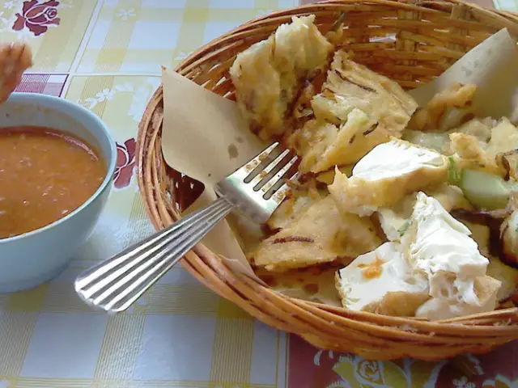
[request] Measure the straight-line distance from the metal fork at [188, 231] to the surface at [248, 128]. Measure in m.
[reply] 0.144 m
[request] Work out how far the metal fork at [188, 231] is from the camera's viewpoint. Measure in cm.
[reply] 49.2 cm
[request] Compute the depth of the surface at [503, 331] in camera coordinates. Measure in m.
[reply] 0.449 m
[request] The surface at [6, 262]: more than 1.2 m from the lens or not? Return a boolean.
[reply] False
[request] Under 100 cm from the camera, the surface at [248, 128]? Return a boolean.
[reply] True
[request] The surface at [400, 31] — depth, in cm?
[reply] 64.0 cm
